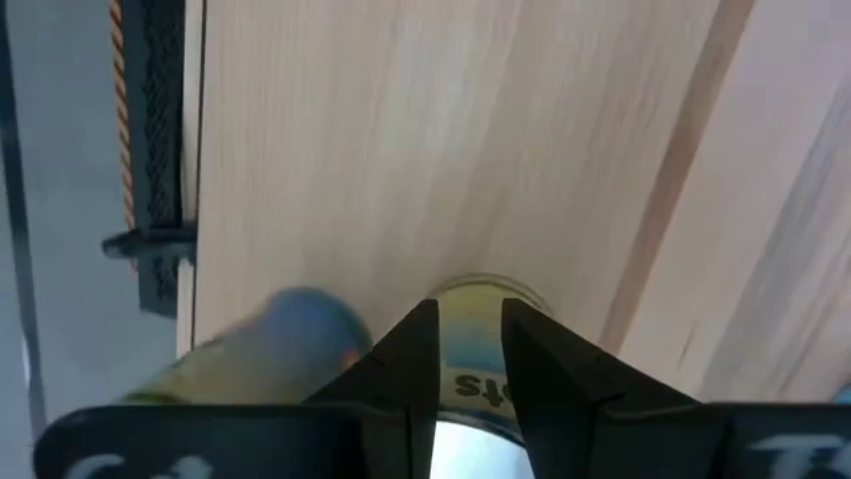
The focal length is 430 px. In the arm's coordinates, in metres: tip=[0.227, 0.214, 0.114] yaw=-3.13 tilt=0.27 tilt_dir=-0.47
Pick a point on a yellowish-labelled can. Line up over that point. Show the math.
Yellowish-labelled can: at (474, 296)
Going straight down, the gripper lands at: (499, 245)
Error right in the image ≈ -0.009 m
Error up in the image ≈ -0.019 m
Image right, in the arm's axes = (cos(yaw), sin(yaw)) = (cos(-3.13), sin(-3.13)) = (-1.000, -0.012)
Image up, in the arm's axes = (-sin(yaw), cos(yaw)) = (0.012, -1.000)
Move = error right × image right + error up × image up = -0.009 × (-1.000, -0.012) + (-0.019) × (0.012, -1.000) = (0.009, 0.019) m
Target = tip + move = (0.227, 0.214) + (0.009, 0.019) = (0.236, 0.233) m
Distance to move = √(0.009² + 0.019²) = 0.021 m
Already lined up (within 0.02 m)? 0.021 ≥ 0.02, so no
